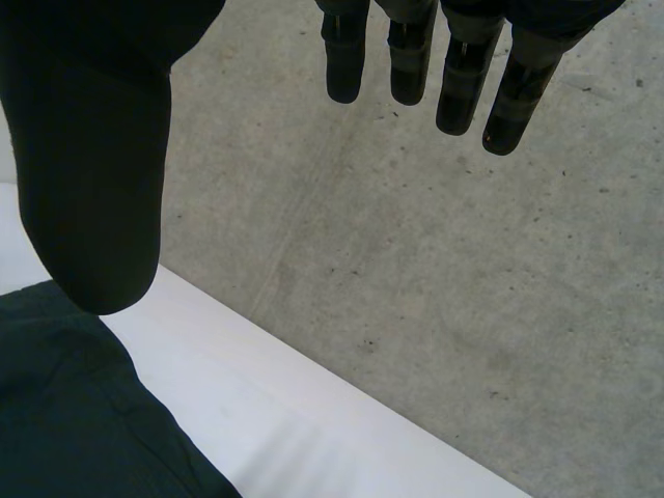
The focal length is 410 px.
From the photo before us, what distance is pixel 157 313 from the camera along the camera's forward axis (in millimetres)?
587

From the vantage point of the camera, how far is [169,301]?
64.2 centimetres

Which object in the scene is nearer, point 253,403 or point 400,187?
point 253,403

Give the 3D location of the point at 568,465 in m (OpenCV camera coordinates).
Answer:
(0.349, 0.320, 0.589)

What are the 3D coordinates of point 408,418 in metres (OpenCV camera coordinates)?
(0.128, 0.276, 0.650)

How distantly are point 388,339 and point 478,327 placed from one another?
140 mm

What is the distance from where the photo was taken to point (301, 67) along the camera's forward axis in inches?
27.18

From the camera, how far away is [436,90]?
628 mm

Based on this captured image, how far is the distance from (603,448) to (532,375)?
0.135 m

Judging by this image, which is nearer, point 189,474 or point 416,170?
point 189,474

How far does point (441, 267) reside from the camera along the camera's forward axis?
2.076ft

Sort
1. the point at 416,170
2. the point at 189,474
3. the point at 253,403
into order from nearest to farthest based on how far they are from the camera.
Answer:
the point at 189,474, the point at 253,403, the point at 416,170

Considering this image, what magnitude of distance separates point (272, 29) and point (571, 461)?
0.830 metres

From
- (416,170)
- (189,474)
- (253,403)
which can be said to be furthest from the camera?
(416,170)

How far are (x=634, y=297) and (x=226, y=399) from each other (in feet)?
1.827

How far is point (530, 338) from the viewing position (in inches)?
23.55

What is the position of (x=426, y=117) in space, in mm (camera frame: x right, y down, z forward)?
(153, -199, 634)

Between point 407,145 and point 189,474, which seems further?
point 407,145

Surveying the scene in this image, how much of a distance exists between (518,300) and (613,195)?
19.3 centimetres

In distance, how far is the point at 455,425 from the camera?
2.071 feet

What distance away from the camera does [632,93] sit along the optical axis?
0.552 metres

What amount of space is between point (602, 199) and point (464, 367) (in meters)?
0.312

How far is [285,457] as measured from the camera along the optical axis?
0.430 meters
